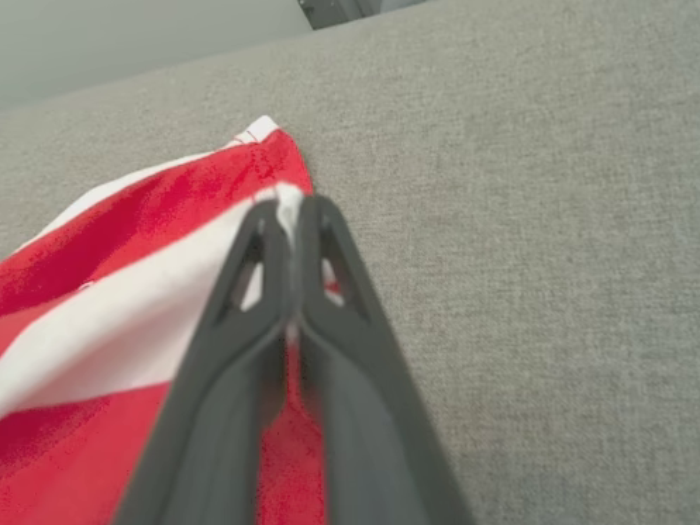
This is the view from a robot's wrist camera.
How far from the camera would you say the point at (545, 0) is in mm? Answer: 306 mm
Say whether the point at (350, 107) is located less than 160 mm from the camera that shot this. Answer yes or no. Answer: no
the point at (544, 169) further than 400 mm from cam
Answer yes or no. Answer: no
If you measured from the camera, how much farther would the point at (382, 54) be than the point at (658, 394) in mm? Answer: 133 mm
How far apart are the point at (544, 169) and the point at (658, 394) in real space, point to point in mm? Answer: 82 mm
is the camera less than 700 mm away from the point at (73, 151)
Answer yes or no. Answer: yes
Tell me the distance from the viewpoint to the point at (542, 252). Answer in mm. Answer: 222 mm
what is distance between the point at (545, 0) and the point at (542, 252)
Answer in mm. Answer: 144 mm
